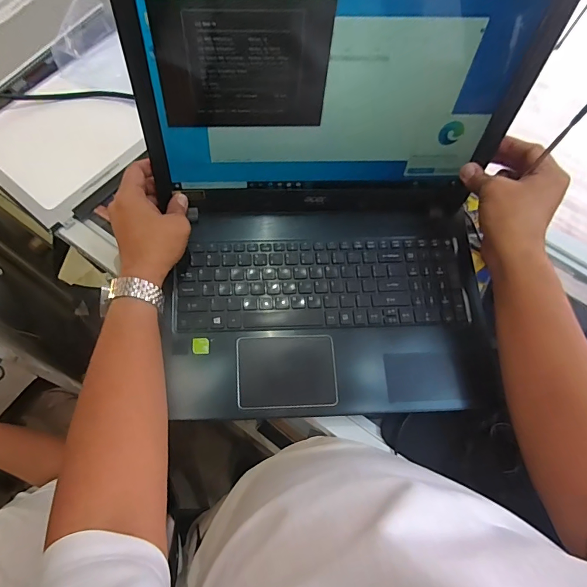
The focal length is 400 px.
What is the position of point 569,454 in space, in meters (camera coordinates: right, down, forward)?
(0.249, 0.150, 0.366)

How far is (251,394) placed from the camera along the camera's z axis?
0.419 meters

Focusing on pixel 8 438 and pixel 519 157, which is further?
pixel 8 438

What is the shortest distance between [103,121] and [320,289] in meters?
0.389

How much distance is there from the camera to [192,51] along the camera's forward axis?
15.30 inches

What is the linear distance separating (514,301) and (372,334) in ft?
0.471

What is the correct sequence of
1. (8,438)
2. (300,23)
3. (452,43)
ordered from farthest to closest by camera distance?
(8,438), (452,43), (300,23)

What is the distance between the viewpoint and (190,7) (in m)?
0.368

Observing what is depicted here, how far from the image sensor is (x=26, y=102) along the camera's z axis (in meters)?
0.574

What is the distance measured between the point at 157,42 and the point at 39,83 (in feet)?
1.086

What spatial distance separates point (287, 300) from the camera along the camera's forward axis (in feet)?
1.543

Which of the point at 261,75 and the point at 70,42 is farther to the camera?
the point at 70,42

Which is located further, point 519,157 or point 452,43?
point 519,157

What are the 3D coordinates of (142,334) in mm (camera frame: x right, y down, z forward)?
(-144, 42, 366)

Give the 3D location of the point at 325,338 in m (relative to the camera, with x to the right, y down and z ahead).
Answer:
(0.035, 0.055, 0.454)

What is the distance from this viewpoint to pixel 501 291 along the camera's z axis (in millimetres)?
438

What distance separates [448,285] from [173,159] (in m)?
0.352

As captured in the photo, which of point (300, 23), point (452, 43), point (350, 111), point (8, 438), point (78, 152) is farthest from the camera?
point (8, 438)

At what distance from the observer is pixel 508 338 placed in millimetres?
426

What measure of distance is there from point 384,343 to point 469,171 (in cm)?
21.8

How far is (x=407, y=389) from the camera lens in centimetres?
44.3

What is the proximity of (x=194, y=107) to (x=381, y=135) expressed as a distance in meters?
0.207

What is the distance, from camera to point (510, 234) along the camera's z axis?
43.6 cm
